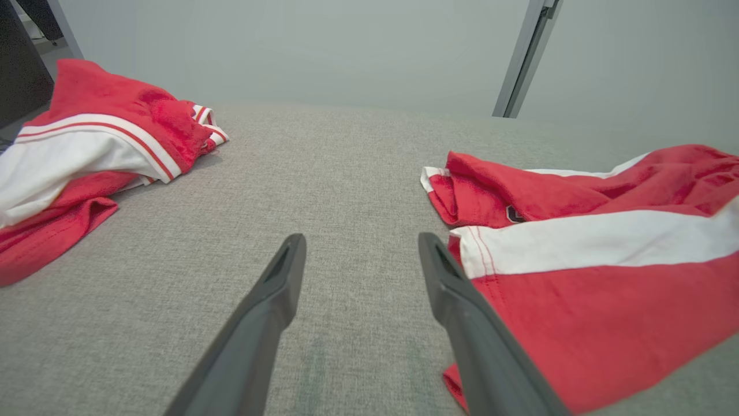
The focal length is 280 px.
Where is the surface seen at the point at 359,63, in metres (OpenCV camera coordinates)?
(-0.021, -0.344, 0.608)

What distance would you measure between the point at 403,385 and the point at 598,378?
0.09m

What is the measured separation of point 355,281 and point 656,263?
0.566 ft

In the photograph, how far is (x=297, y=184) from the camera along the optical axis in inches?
9.25

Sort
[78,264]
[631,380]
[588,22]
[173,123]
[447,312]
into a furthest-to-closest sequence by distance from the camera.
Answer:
[588,22] → [173,123] → [78,264] → [631,380] → [447,312]

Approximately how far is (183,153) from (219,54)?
500 millimetres

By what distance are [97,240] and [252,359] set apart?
0.20m

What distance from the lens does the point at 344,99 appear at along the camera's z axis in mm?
658

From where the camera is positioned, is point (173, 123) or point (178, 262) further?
point (173, 123)

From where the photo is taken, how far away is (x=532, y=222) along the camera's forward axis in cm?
17.3

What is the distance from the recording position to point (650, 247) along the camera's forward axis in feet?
0.51

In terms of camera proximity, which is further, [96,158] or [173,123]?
[173,123]

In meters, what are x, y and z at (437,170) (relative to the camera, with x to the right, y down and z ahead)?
(0.057, -0.043, 0.238)

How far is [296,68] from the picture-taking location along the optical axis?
0.62m

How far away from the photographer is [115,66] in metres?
0.61

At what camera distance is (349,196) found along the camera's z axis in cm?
22.5

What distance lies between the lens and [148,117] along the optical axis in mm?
219

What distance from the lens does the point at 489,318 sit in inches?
2.71

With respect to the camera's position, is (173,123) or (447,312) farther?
(173,123)

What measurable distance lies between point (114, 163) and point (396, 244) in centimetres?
21.5

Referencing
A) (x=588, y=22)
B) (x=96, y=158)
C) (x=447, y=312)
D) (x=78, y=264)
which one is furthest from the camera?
(x=588, y=22)

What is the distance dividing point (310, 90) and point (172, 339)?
62.2cm

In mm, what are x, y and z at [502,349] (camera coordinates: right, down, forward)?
(29, 28, 62)
